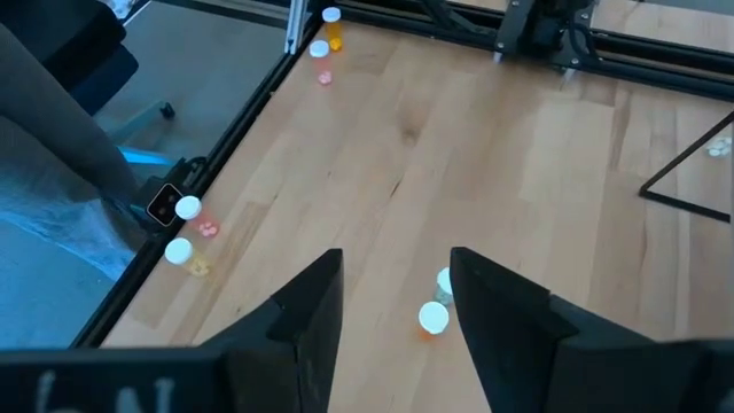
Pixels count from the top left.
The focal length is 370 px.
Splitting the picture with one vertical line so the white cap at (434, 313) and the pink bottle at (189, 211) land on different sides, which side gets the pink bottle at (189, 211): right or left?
Left
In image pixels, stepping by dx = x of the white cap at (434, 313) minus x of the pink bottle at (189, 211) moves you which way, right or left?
Right
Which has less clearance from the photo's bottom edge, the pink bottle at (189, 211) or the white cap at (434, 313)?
The white cap
